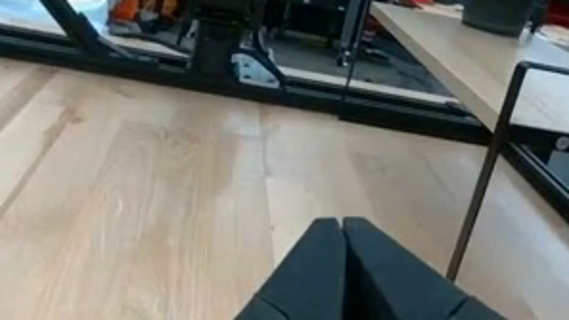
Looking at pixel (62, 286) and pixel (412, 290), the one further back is pixel (62, 286).
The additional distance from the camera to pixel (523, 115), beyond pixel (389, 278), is 10.8 in.
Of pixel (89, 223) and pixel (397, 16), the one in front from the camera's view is pixel (89, 223).
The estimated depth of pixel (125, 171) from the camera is 20.2 in.
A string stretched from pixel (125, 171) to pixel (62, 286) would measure 6.3 in.
